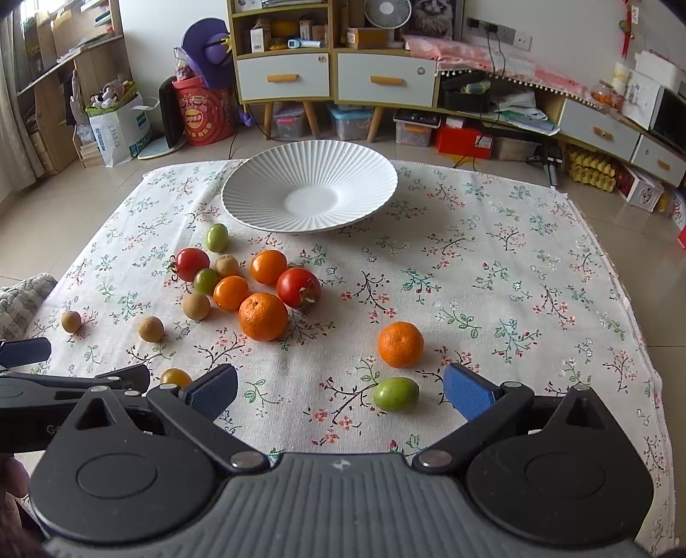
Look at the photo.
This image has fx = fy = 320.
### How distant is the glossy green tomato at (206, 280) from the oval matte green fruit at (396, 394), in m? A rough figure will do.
0.21 m.

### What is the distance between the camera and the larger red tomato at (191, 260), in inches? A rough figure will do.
12 in.

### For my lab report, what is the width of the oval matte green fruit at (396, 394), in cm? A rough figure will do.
3 cm.

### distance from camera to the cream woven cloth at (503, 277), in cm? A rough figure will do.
31 cm.

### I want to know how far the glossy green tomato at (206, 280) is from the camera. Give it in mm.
293 mm.

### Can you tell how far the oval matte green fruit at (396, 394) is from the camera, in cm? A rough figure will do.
22 cm.

